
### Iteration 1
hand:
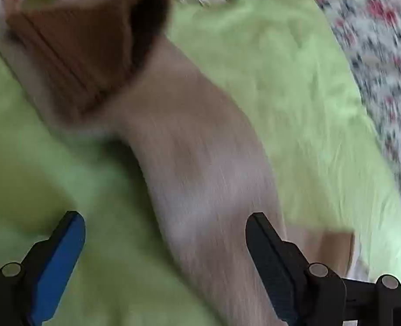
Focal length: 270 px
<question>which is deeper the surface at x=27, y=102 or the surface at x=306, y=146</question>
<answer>the surface at x=306, y=146</answer>

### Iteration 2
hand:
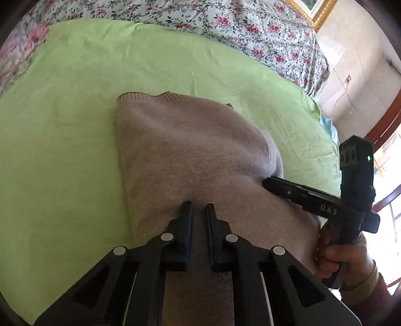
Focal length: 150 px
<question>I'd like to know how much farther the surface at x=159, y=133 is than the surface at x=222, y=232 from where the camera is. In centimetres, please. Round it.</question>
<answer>~6 cm</answer>
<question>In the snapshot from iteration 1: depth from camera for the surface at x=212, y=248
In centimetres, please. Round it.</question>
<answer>~15 cm</answer>
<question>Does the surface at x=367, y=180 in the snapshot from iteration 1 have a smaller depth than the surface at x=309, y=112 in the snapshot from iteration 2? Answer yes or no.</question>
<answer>yes</answer>
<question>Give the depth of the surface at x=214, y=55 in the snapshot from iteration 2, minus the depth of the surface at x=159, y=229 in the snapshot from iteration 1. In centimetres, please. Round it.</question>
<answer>24 cm</answer>
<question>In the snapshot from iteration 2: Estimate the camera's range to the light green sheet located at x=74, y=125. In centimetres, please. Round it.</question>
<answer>~15 cm</answer>
